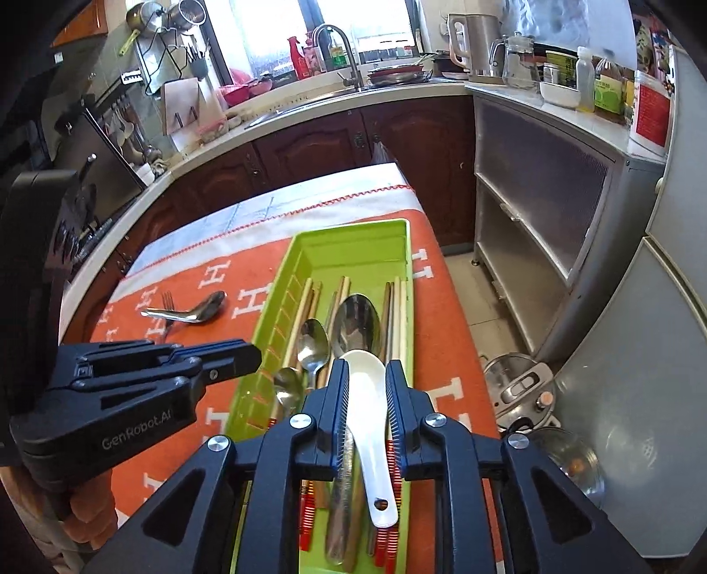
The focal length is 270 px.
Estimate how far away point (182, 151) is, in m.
0.83
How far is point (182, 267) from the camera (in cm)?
38.6
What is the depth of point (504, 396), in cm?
62.7
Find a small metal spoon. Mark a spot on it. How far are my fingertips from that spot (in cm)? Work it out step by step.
Where the fingertips would meet: at (367, 378), depth ≈ 12.9 cm
Small metal spoon: at (313, 343), depth ≈ 21.2 cm
Ahead = object depth - fingertip depth = 21.2 - 12.9 = 8.3 cm
Right of the fingertips ≈ -4.3 cm
Down from the fingertips ≈ -0.5 cm
Straight-line distance = √(ahead² + right² + down²) = √(8.3² + (-4.3)² + (-0.5)²) = 9.4 cm
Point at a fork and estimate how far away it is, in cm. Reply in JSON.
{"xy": [168, 301], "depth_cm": 33.5}
